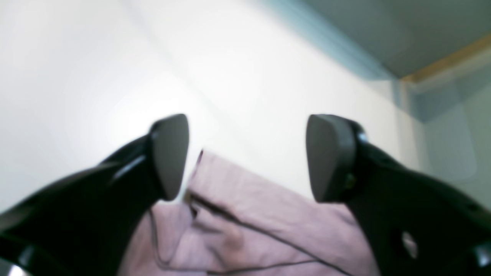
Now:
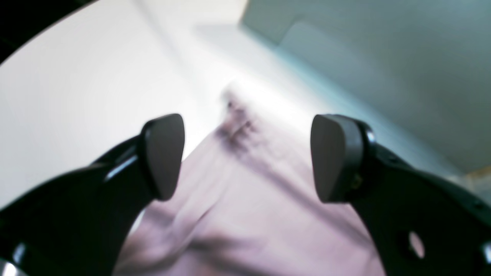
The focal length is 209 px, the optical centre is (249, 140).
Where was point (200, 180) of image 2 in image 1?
[126, 65]
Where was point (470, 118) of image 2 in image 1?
[411, 13]
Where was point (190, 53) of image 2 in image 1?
out of view
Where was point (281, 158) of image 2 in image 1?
[222, 50]
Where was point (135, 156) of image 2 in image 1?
on the gripper
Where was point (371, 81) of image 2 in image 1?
out of view
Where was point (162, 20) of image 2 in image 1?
out of view
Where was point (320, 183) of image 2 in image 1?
on the gripper
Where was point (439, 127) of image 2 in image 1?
[383, 27]
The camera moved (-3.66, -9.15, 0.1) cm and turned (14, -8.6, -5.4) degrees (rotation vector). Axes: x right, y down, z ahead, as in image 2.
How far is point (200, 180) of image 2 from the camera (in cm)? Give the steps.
Match in image 1: (126, 65)
Lens distortion: small
Without the rotation = (126, 65) rotated by (-14, 8.6, 5.4) degrees = (175, 114)
Disparity in y = 114 - 180 = -66 px
Pixels from centre = 114 - 140 = -26 px
Depth = (focal length × move down - pixels from centre × move ahead) / disparity = (209 × (-9.15) - (-26) × 0.1) / (-66) = (-1912.35 - (-2.6)) / (-66) = -1909.75 / (-66) = 28.9 cm
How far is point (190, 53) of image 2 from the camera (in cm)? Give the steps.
Match in image 1: out of view, so can't triangulate
Estimated depth ≈ 39.6 cm
